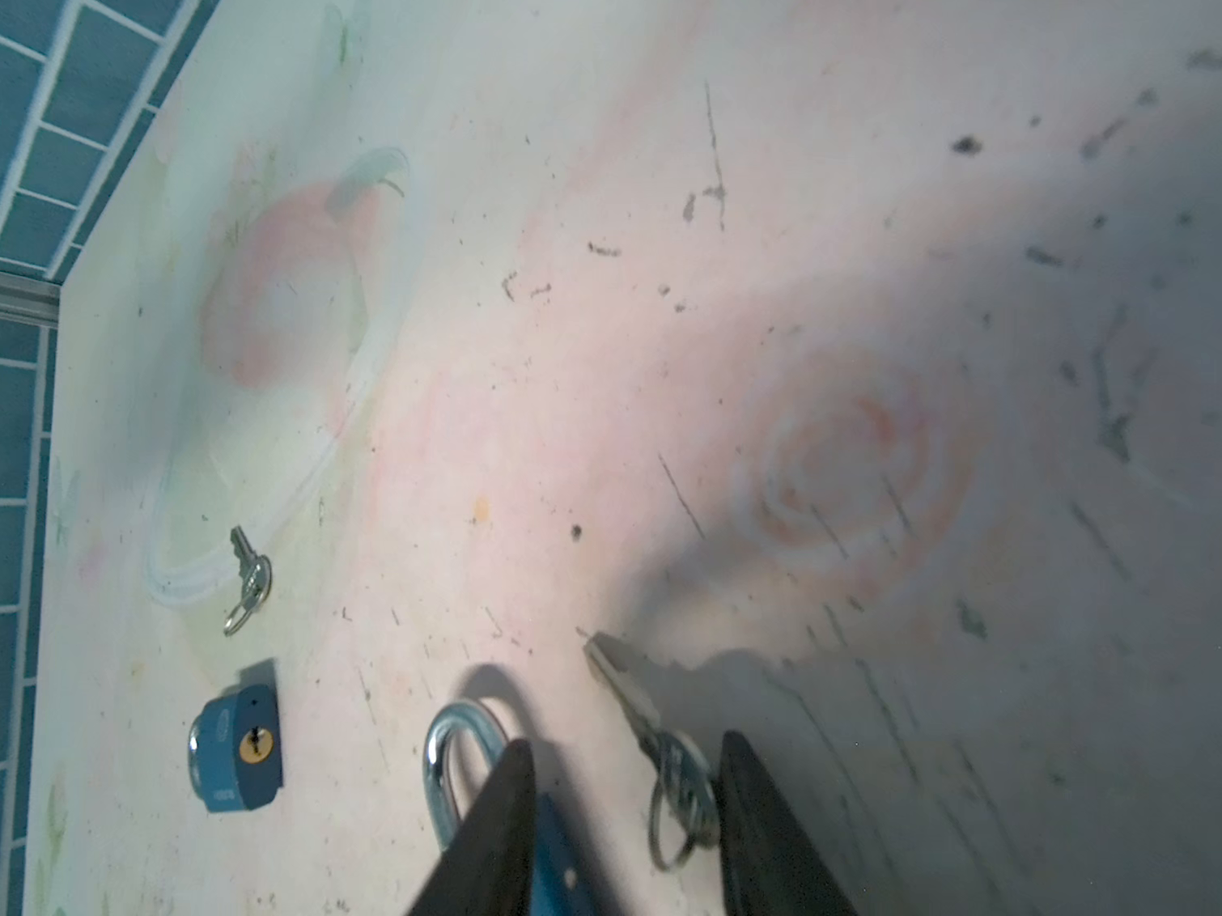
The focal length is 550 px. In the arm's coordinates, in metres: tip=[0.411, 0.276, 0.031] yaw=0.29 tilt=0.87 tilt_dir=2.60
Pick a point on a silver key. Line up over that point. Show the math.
Silver key: at (621, 688)
Where the gripper would land: (662, 740)
Error right in the image ≈ -0.009 m
Error up in the image ≈ 0.007 m
Image right, in the arm's axes = (cos(yaw), sin(yaw)) = (cos(0.29), sin(0.29)) = (0.958, 0.286)
Image up, in the arm's axes = (-sin(yaw), cos(yaw)) = (-0.286, 0.958)
Move = error right × image right + error up × image up = -0.009 × (0.958, 0.286) + 0.007 × (-0.286, 0.958) = (-0.011, 0.004) m
Goal = tip + move = (0.411, 0.276) + (-0.011, 0.004) = (0.400, 0.280) m
Distance to move = √((-0.011)² + 0.004²) = 0.012 m
Lined up to begin with (within 0.02 m)? 0.012 < 0.02, so yes
